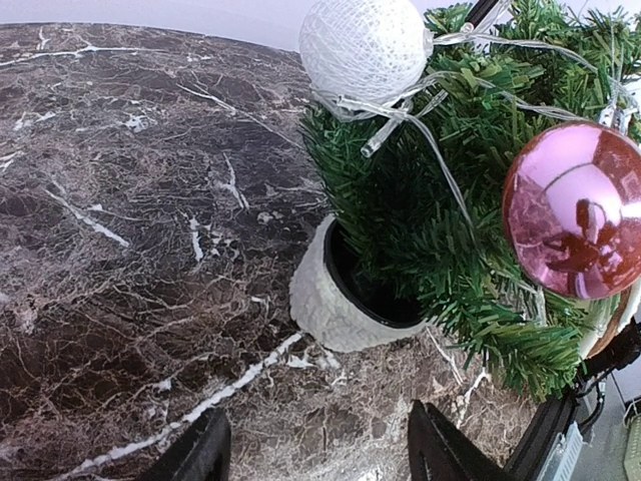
The point at <380, 190> — depth in cm?
~15.1cm
Which is at a greater distance from the camera, the point at <575, 411> or the point at <295, 456>?
The point at <575, 411>
depth from camera for the point at <317, 183>
(Unit: cm)
~37.1cm
Which of the point at <341, 278> and the point at <474, 406> is the camera farther from?
The point at <474, 406>
